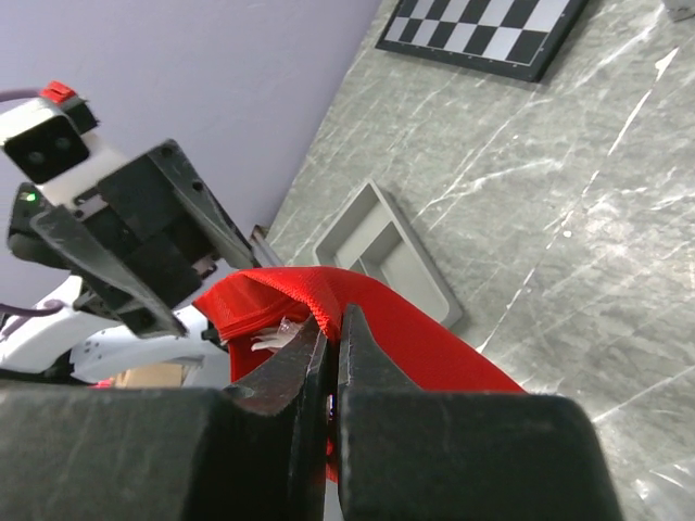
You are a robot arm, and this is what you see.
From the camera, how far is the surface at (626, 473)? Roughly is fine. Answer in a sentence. The z-distance from the camera to the surface at (626, 473) is 0.31 m.
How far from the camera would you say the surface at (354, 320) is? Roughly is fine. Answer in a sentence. The camera is separated from the surface at (354, 320) by 0.12 m.
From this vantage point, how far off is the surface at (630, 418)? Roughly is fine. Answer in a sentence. From where the picture was taken, the surface at (630, 418) is about 0.31 m away.
